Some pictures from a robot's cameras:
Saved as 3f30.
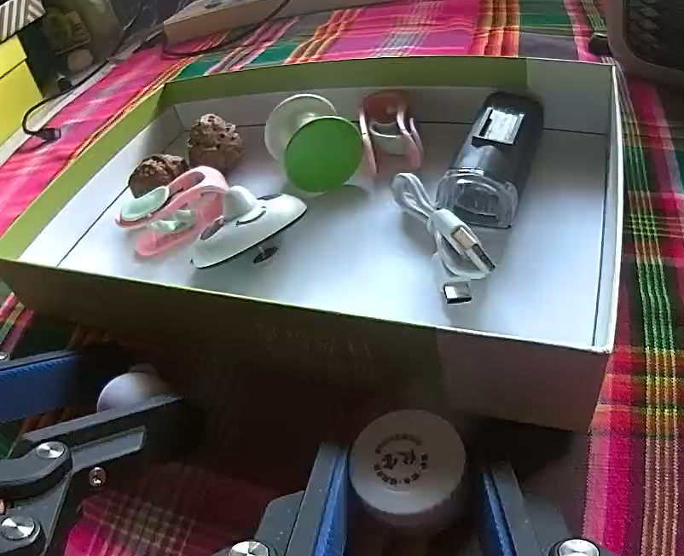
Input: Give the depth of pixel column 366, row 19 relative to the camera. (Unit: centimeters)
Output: 38.1cm.
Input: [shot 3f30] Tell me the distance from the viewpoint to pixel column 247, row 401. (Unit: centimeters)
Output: 15.4cm.
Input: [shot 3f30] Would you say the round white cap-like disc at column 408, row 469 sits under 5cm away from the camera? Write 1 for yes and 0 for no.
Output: 0
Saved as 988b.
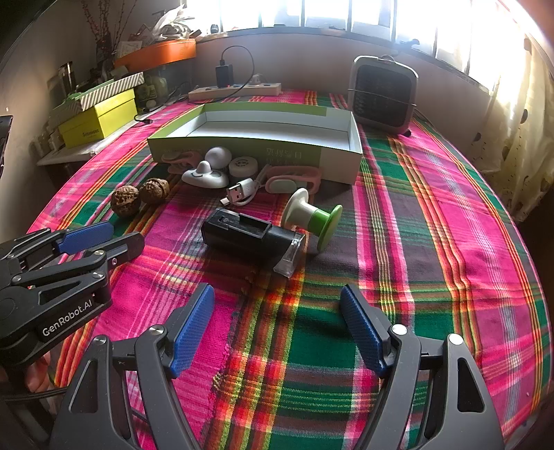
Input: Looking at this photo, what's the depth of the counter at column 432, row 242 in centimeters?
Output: 14.7cm.
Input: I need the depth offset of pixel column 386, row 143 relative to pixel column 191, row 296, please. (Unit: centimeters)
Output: 17.5cm.
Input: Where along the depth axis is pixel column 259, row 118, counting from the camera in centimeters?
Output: 30.1cm.
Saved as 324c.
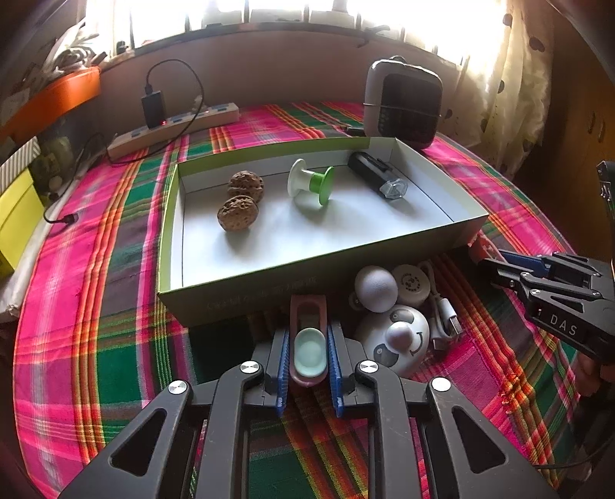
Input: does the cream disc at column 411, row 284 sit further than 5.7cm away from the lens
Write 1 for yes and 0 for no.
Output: 1
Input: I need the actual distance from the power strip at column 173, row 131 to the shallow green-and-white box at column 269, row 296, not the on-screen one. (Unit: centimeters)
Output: 37.2cm.
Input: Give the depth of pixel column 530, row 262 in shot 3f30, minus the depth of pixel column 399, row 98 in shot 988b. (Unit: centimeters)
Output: -8.7cm.
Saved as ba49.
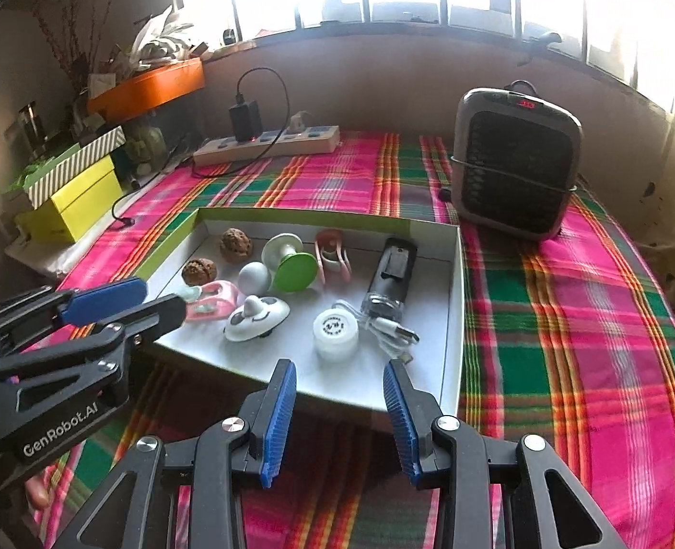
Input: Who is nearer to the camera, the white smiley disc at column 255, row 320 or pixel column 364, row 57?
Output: The white smiley disc at column 255, row 320.
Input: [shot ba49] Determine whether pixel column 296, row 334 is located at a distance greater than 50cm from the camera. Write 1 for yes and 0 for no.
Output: 0
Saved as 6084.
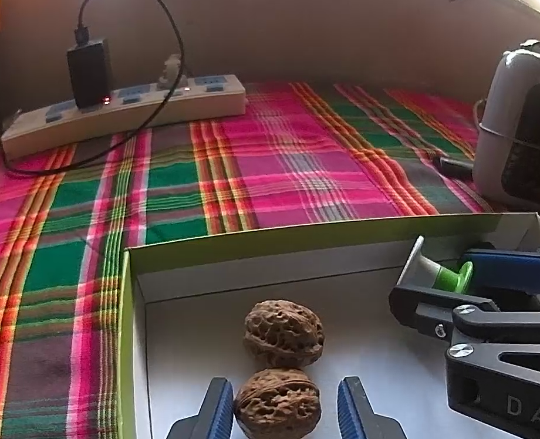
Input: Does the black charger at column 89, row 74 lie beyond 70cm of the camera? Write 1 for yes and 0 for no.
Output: 0
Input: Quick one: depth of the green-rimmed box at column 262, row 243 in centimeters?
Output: 16.0cm.
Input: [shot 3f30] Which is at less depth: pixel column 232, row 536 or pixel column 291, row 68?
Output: Pixel column 232, row 536.
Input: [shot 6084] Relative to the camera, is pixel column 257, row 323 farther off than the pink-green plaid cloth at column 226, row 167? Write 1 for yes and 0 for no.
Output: 0
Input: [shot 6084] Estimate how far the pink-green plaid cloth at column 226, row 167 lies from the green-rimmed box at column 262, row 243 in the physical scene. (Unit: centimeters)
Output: 12.0cm.
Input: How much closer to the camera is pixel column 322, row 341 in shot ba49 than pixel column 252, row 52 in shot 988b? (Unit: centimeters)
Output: 32.5cm.
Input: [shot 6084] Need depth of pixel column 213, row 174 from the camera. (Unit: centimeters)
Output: 25.7cm.
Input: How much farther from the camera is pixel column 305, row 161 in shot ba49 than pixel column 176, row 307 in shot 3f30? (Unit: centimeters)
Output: 25.7cm.
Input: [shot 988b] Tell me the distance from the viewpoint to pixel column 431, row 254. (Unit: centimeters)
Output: 13.8cm.
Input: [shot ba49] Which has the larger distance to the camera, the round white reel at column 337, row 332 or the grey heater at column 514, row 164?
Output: The grey heater.
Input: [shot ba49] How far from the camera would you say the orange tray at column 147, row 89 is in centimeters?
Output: 37.9cm.
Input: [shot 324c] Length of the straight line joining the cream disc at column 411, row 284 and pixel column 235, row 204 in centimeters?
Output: 12.5cm.
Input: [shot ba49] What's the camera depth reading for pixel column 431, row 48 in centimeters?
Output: 38.5cm.
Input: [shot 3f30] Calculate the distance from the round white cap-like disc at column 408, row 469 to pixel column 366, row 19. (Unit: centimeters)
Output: 36.8cm.
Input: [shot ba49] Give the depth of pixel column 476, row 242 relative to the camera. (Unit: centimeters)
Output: 24.6cm.
